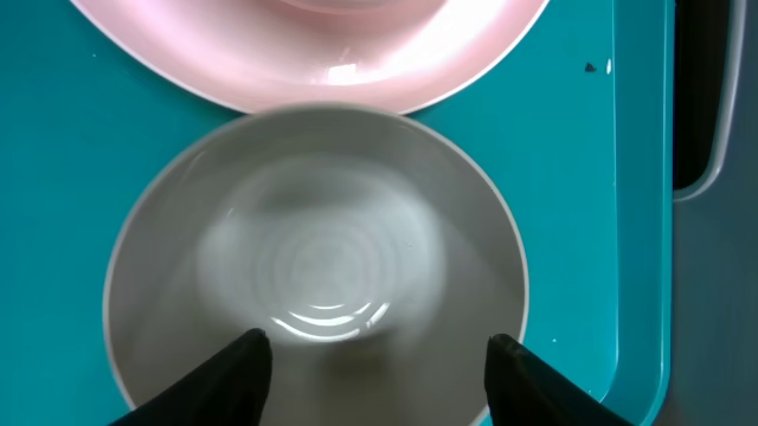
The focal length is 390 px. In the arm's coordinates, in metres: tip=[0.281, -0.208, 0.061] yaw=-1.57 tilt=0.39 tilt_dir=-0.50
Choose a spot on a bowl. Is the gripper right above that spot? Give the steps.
Bowl: at (320, 231)
Where the gripper would land: (346, 278)
Offset right in the picture ~ -0.011 m
Offset up in the picture ~ 0.020 m
Picture right, in the arm's axes = (cos(yaw), sin(yaw)) = (cos(-1.57), sin(-1.57)) = (0.001, -1.000)
Picture up, in the arm's axes = (-sin(yaw), cos(yaw)) = (1.000, 0.001)
Move = offset right * picture right + offset up * picture up = -0.011 * (0.001, -1.000) + 0.020 * (1.000, 0.001) = (0.020, 0.011) m
Target = tip + move = (0.281, -0.208) + (0.020, 0.011) = (0.301, -0.197) m
Length of the move = sqrt(0.020**2 + 0.011**2) = 0.023 m
Lined up (within 0.02 m)? 0.023 >= 0.02, so no
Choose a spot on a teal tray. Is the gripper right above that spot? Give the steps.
Teal tray: at (561, 128)
Where the gripper would land: (346, 278)
Offset right in the picture ~ 0.095 m
Offset up in the picture ~ 0.064 m
Picture right, in the arm's axes = (cos(yaw), sin(yaw)) = (cos(-1.57), sin(-1.57)) = (0.001, -1.000)
Picture up, in the arm's axes = (-sin(yaw), cos(yaw)) = (1.000, 0.001)
Move = offset right * picture right + offset up * picture up = 0.095 * (0.001, -1.000) + 0.064 * (1.000, 0.001) = (0.064, -0.095) m
Target = tip + move = (0.281, -0.208) + (0.064, -0.095) = (0.345, -0.303) m
Length of the move = sqrt(0.064**2 + (-0.095)**2) = 0.115 m
Lined up (within 0.02 m)? 0.115 >= 0.02, so no
